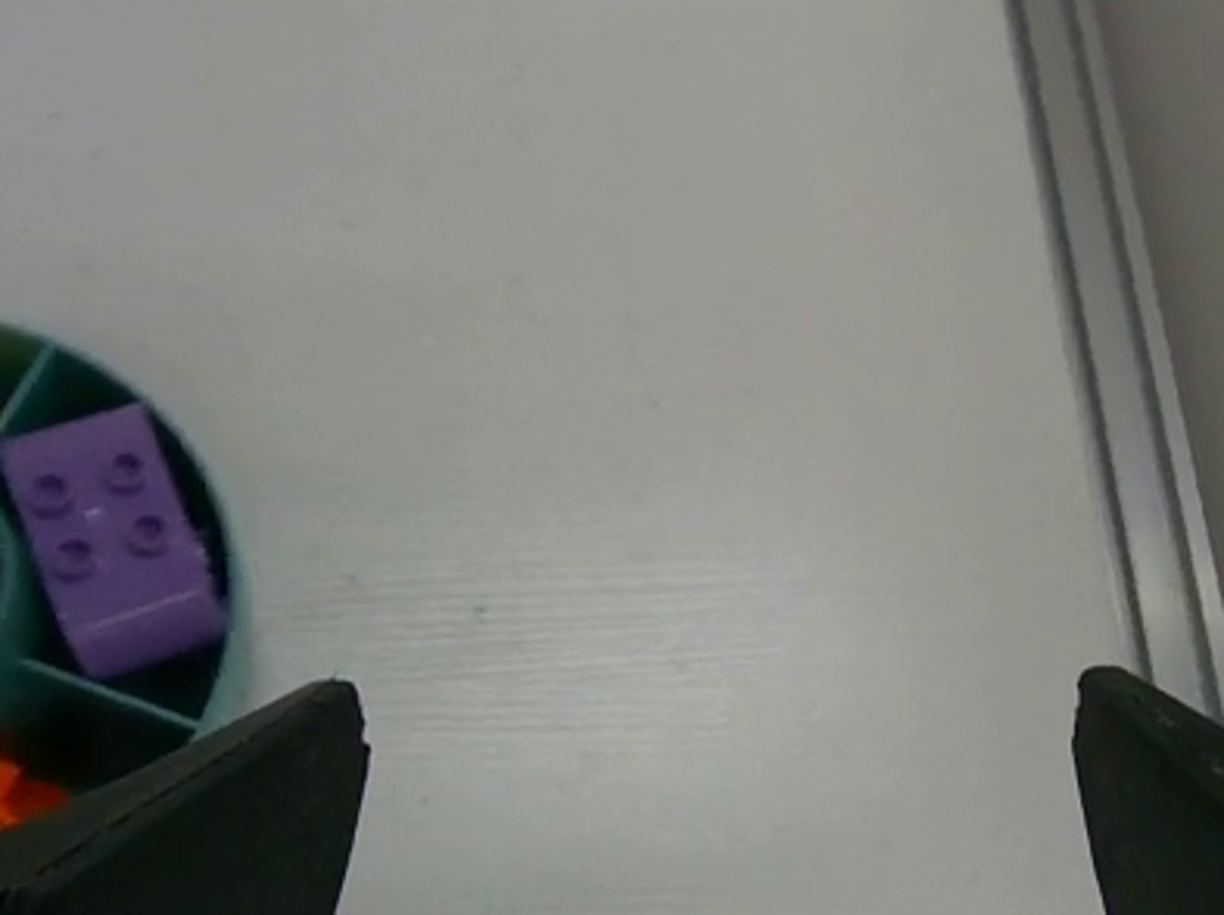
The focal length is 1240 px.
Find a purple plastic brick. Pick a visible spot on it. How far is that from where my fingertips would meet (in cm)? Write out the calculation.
Where the fingertips would meet: at (716, 700), depth ≈ 14.9 cm
Purple plastic brick: at (119, 555), depth ≈ 27.5 cm
Forward = object depth - fingertip depth = 27.5 - 14.9 = 12.6 cm
Right of the fingertips ≈ -13.9 cm
Down from the fingertips ≈ -1.6 cm
Straight-line distance = √(forward² + right² + down²) = √(12.6² + (-13.9)² + (-1.6)²) = 18.8 cm
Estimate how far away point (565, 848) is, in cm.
39.0
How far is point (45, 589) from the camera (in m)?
0.28
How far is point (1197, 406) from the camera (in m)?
0.55
